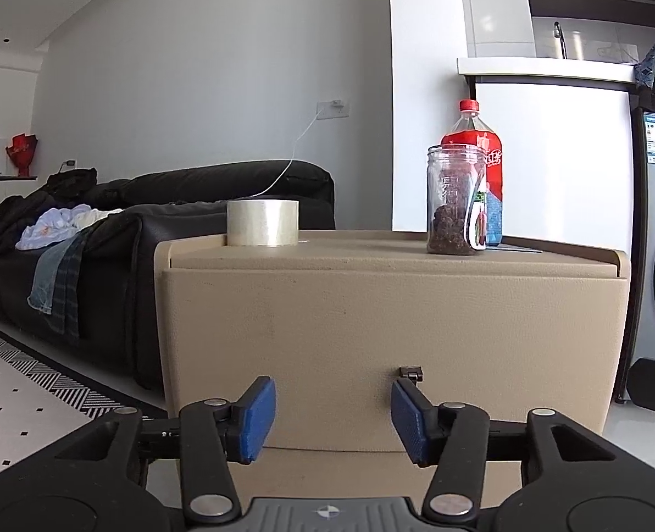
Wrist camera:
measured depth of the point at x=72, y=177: 98 inches.
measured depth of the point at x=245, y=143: 83 inches.
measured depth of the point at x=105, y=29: 104 inches.
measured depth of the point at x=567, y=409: 12 inches.
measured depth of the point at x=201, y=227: 40 inches.
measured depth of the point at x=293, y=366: 13 inches.
